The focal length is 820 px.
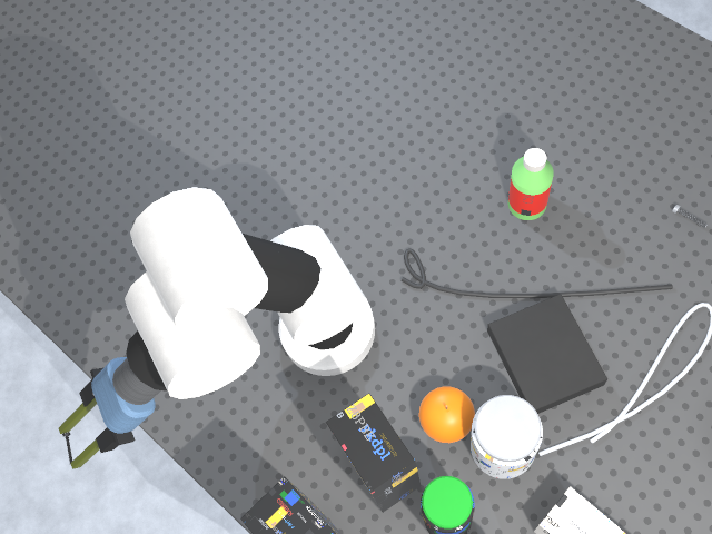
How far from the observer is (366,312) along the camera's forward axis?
111.9 cm

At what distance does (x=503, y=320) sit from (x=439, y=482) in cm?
27.5

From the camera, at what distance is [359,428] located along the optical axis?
918 mm

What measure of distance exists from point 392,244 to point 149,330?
0.477 meters

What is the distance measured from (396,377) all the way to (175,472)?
1.062 m

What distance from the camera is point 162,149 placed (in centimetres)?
130.8

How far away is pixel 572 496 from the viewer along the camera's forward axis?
955 millimetres

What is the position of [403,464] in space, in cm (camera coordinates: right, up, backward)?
(5.2, -21.7, -89.7)

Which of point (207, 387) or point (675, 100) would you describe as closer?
point (207, 387)

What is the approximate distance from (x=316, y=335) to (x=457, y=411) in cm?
20.3

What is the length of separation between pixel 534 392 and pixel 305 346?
310 mm

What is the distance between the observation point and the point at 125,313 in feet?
3.929

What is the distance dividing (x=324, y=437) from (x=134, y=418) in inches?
11.14

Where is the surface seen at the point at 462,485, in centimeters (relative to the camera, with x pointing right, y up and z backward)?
(11.8, -24.2, -90.0)

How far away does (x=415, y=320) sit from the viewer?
3.752ft

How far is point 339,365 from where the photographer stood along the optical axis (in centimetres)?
109.5

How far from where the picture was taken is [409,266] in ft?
3.844

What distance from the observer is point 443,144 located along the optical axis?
1.256 m

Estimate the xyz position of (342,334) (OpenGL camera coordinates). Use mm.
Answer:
(-18, -89, -1078)
